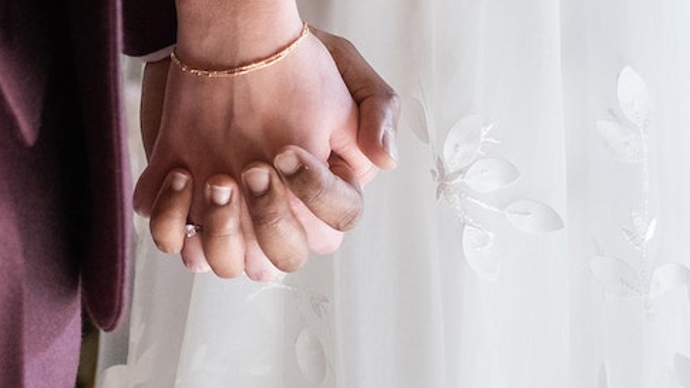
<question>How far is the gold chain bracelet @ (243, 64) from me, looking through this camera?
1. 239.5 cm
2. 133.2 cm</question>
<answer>2.</answer>
